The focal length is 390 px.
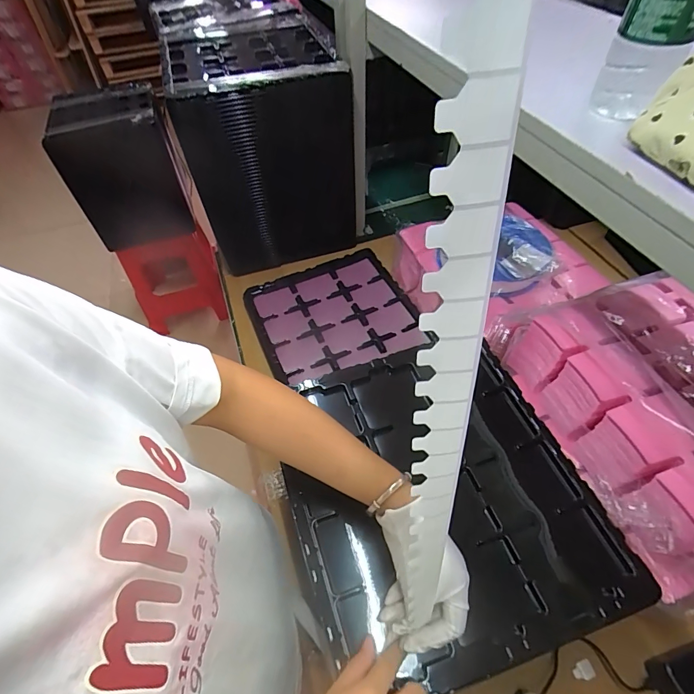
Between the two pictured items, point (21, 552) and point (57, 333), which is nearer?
point (21, 552)

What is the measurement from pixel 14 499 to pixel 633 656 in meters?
0.69

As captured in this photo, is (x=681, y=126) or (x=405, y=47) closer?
(x=681, y=126)

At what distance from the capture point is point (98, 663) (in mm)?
184

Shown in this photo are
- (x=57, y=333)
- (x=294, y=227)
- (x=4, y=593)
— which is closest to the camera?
(x=4, y=593)

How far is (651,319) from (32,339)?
68.3 cm

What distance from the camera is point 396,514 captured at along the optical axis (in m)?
0.36

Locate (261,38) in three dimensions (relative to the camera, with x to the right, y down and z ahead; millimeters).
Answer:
(-176, -625, 800)

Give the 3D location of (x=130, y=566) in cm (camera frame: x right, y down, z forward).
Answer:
(-12.2, 12.4, 21.0)

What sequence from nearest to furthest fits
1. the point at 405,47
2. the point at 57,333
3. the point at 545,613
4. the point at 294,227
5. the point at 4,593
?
the point at 4,593 → the point at 57,333 → the point at 545,613 → the point at 405,47 → the point at 294,227

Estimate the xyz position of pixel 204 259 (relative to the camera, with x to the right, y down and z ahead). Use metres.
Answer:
(-0.592, -0.361, 1.588)

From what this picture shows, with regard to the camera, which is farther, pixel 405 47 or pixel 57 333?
pixel 405 47

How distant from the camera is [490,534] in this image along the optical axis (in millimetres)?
441

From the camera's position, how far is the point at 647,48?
36.1cm

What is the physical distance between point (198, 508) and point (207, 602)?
0.208 feet

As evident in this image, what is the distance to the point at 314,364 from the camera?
775 millimetres

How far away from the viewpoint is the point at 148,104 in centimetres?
122.1

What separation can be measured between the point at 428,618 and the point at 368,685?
7.7 centimetres

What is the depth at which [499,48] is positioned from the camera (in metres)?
0.70

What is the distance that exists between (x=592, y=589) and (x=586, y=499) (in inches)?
3.60

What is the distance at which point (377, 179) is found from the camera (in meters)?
1.07

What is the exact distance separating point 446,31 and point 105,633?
0.82m

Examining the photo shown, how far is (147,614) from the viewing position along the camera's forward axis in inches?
8.43
